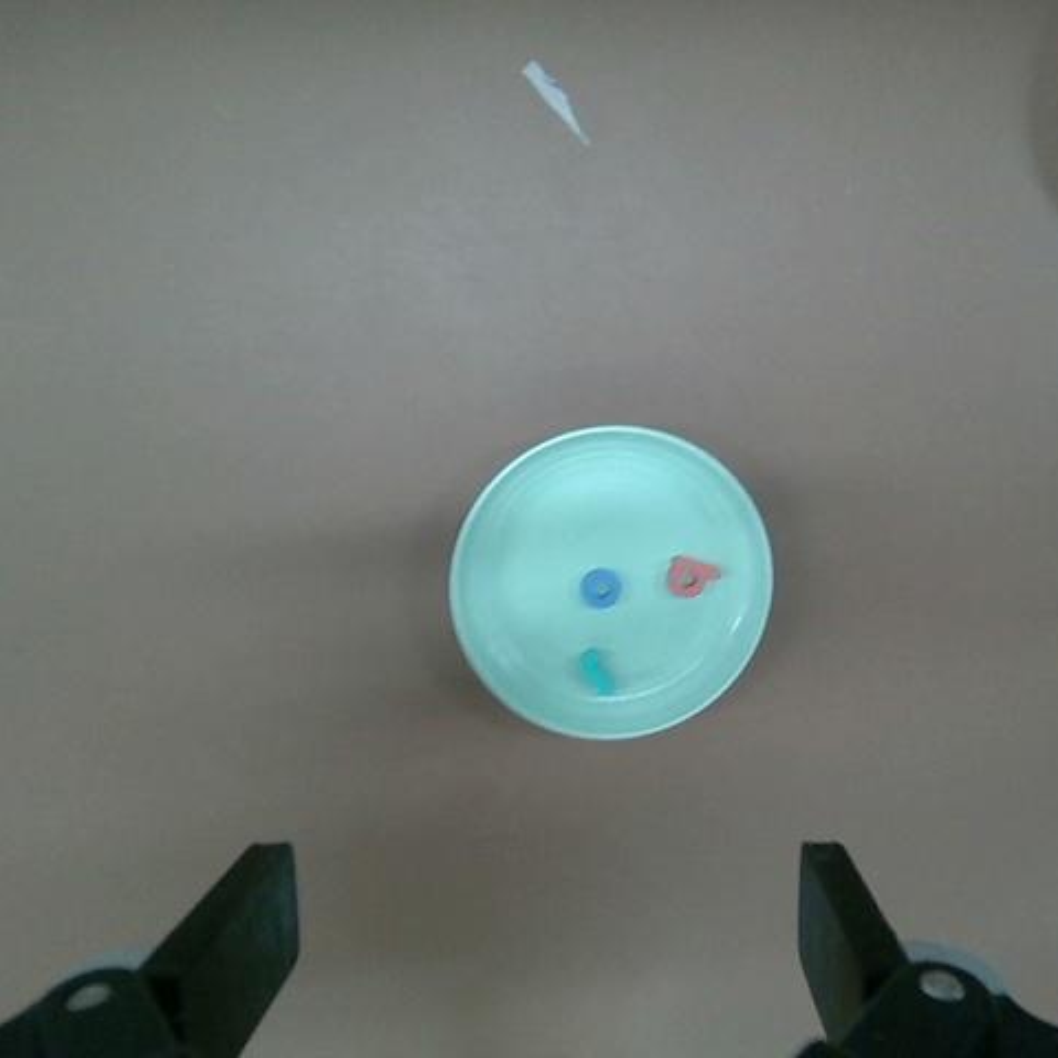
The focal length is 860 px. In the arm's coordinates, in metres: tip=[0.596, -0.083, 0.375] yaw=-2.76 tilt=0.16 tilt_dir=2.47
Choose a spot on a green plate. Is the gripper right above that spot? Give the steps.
Green plate: at (532, 519)
Going straight down, the gripper lands at: (538, 503)
Offset right in the image ≈ -0.004 m
Offset up in the image ≈ -0.010 m
Image right, in the arm's axes = (cos(yaw), sin(yaw)) = (cos(-2.76), sin(-2.76)) = (-0.928, -0.372)
Image up, in the arm's axes = (-sin(yaw), cos(yaw)) = (0.372, -0.928)
Move = offset right × image right + offset up × image up = -0.004 × (-0.928, -0.372) + (-0.010) × (0.372, -0.928) = (0.000, 0.011) m
New position = tip + move = (0.596, -0.083) + (0.000, 0.011) = (0.596, -0.072) m
Distance to move = √(0.000² + 0.011²) = 0.011 m
Lined up (within 0.02 m)? 0.011 < 0.02, so yes
